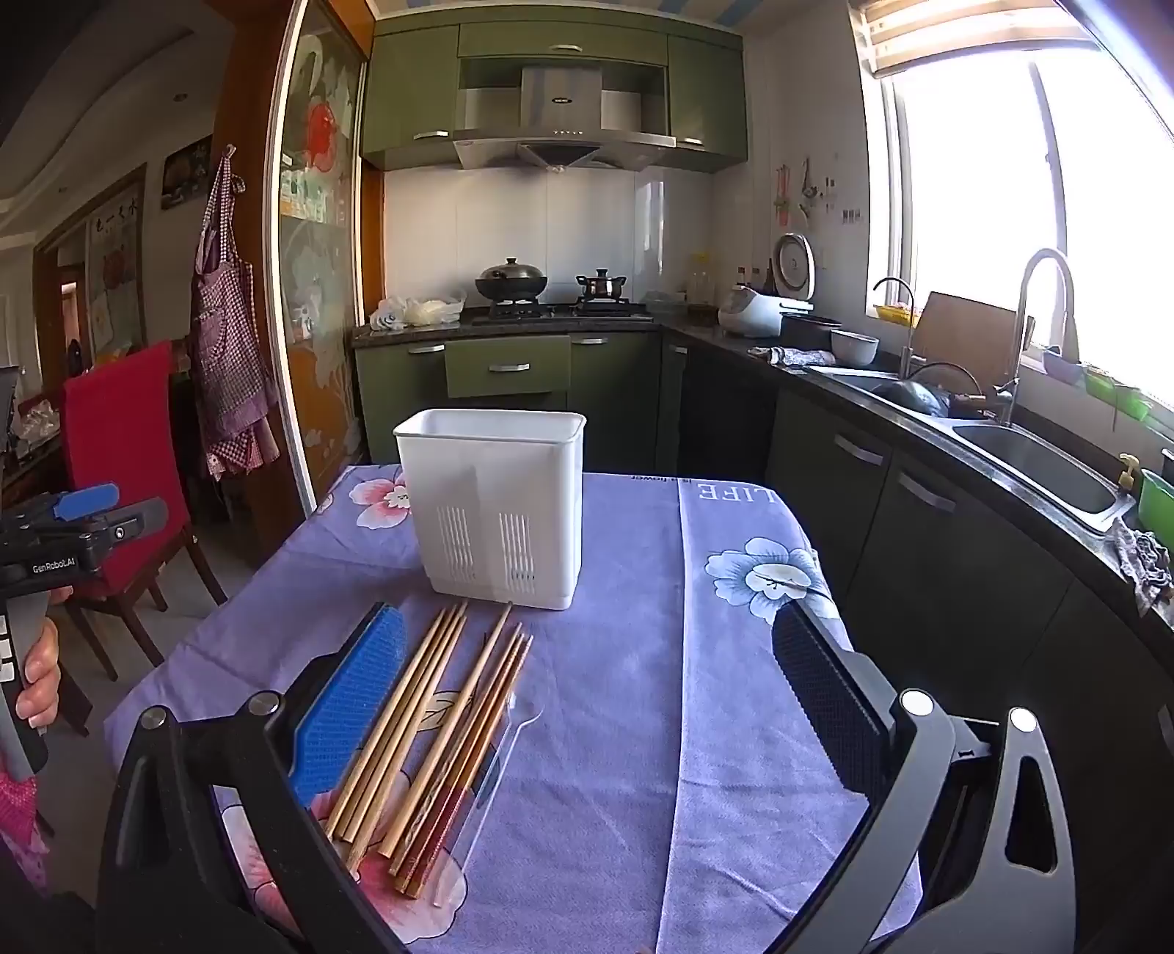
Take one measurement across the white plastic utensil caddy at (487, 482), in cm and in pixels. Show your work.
Actual span ≈ 16.1 cm
Edge pixels: (484, 599), (490, 409)
Span in the image = √((490 - 484)² + (599 - 409)²) = 190 px
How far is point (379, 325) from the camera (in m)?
1.742
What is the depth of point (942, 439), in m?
0.561
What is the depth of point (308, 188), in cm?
106.3
